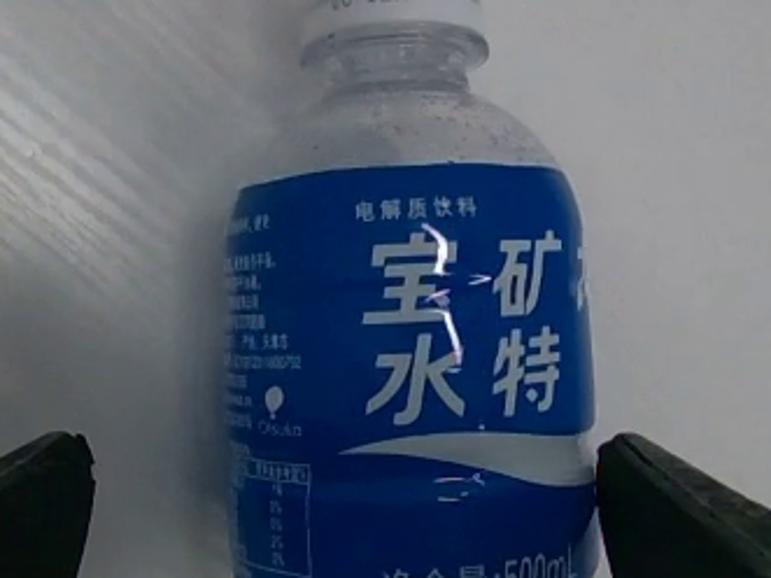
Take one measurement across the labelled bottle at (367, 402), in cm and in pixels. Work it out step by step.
Actual span ≈ 5.7 cm
Endpoints: (226, 407), (592, 395)
Span in the image = √((592 - 226)² + (407 - 395)²) = 366 px
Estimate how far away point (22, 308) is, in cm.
16.3
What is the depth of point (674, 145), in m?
0.219
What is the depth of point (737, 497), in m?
0.113
